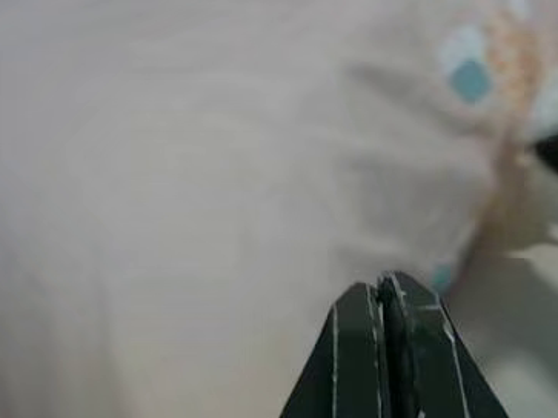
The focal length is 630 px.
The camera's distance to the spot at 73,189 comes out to two hundred five millimetres.
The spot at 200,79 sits two hundred forty-five millimetres from the camera.
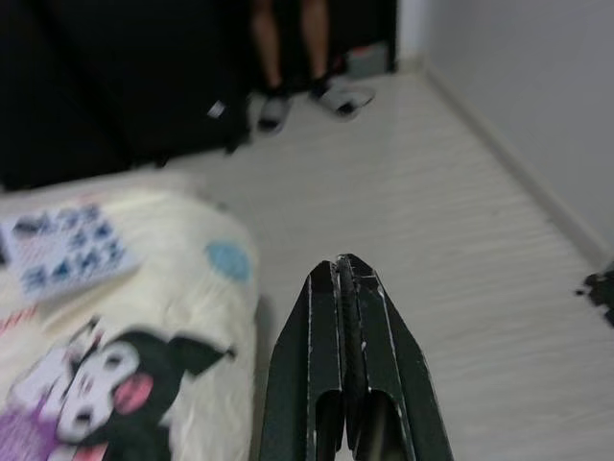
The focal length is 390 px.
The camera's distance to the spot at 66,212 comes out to five hundred eighty-four millimetres.
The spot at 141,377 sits four hundred nine millimetres from the camera.
